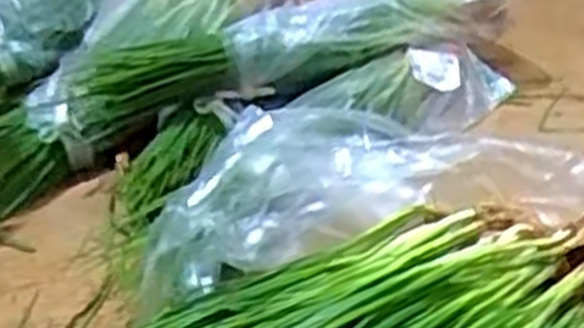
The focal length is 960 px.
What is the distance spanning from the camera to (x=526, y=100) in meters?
1.200

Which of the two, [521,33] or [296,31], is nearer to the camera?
[296,31]

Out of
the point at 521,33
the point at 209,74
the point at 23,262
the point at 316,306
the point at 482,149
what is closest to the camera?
the point at 316,306

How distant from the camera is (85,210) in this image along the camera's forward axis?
109.7 centimetres

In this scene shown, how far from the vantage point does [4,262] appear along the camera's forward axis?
1.061 meters

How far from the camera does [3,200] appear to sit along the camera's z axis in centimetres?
115.6

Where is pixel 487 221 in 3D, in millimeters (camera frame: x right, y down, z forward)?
(179, 53, 878)

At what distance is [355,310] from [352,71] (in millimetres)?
457

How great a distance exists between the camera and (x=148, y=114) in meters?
1.176

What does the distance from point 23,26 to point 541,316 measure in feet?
3.198

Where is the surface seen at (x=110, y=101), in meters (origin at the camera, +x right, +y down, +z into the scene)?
(-0.207, -0.071, 1.108)

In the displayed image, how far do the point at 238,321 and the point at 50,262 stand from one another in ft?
1.059

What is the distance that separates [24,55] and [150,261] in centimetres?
66.6

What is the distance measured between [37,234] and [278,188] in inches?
14.33

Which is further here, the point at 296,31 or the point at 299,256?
the point at 296,31

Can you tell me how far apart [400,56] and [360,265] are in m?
0.392

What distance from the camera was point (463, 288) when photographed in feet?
2.514

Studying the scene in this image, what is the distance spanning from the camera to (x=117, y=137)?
1190 millimetres

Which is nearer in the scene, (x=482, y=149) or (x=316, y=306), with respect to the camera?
(x=316, y=306)

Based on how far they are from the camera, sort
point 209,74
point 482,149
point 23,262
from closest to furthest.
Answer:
1. point 482,149
2. point 23,262
3. point 209,74

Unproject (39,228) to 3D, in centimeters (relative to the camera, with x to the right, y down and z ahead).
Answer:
(-28.9, 7.4, 111.2)

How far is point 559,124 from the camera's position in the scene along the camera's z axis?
1.144 m

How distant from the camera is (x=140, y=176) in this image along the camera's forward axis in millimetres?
1074
